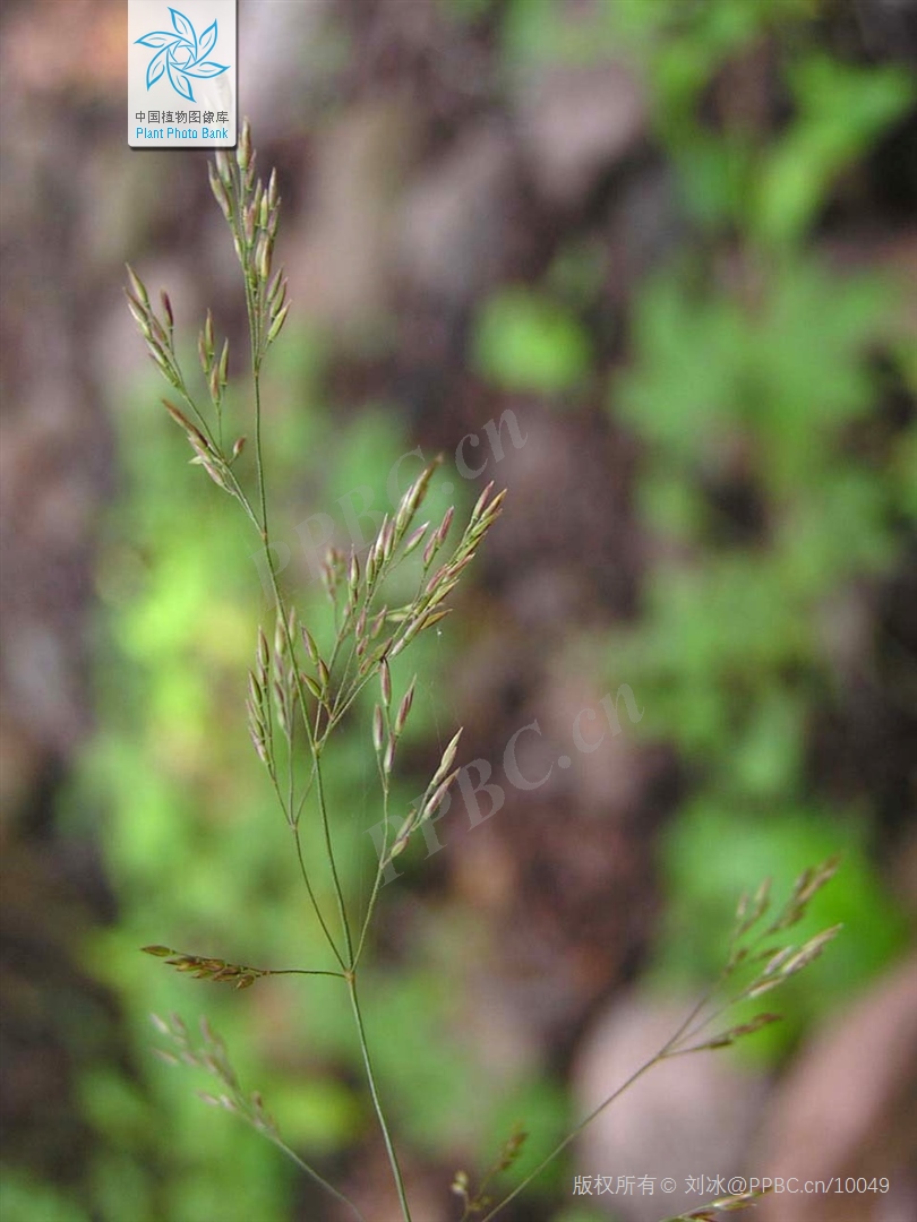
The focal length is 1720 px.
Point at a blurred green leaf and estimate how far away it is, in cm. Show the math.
Pixel: (530, 345)
Edges: (478, 318), (589, 372)
Apparent size = √((589 - 478)² + (372 - 318)²) = 123 px
Actual size ≈ 2.3 cm
Depth = focal length × actual size / apparent size = 1720 × 2.3 / 123 = 32.2 cm
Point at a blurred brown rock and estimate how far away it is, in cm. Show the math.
Pixel: (580, 127)
Edges: (539, 191), (620, 65)
Apparent size = √((620 - 539)² + (191 - 65)²) = 150 px
Actual size ≈ 2.8 cm
Depth = focal length × actual size / apparent size = 1720 × 2.8 / 150 = 32.1 cm
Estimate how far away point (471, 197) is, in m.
0.33
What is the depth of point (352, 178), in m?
0.33
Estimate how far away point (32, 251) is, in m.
0.34
